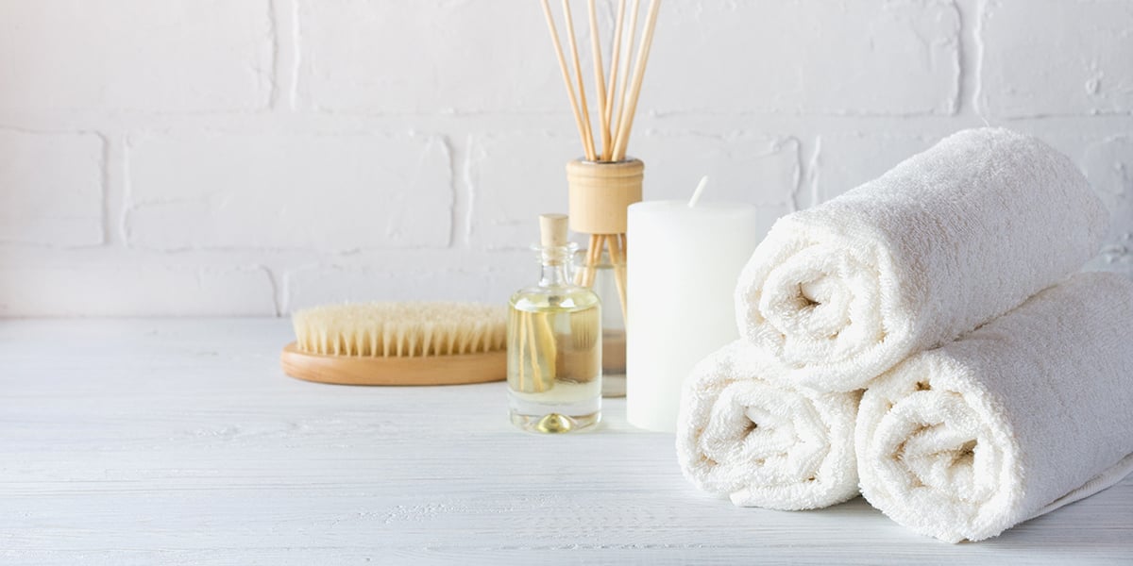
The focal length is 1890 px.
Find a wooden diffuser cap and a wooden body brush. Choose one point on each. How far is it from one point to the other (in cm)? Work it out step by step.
Wooden diffuser cap: pixel (602, 193), depth ~ 110.9 cm
Wooden body brush: pixel (397, 343), depth ~ 118.7 cm
Difference across the image ~ 15.6 cm
Depth difference = 118.7 - 110.9 = 7.8 cm
Distance = sqrt(difference across the image**2 + depth difference**2) = sqrt(15.6**2 + 7.8**2) = 17.4 cm
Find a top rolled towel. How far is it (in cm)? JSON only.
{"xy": [916, 257], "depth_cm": 88.5}
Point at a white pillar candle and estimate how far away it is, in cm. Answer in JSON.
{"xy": [680, 298], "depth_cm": 105.0}
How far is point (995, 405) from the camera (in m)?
0.873
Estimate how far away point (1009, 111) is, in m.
1.311
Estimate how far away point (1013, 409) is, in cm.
87.7
